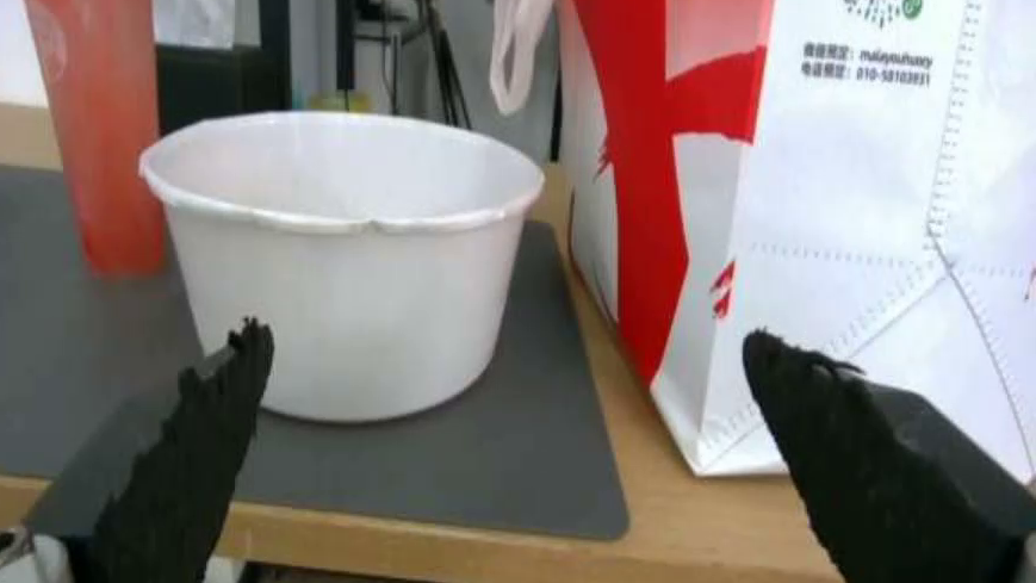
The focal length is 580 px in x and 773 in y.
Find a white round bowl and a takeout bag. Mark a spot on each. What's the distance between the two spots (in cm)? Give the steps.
White round bowl: pixel (345, 265), depth: about 26.6 cm
Takeout bag: pixel (845, 180), depth: about 25.6 cm
Offset across the image: about 22.7 cm
Depth offset = 26.6 - 25.6 = 1.0 cm
Straight-line distance = sqrt(offset across the image^2 + depth offset^2) = sqrt(22.7^2 + 1.0^2) = 22.7 cm
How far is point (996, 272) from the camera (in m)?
0.27
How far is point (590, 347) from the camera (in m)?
0.41
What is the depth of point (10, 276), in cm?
42.7
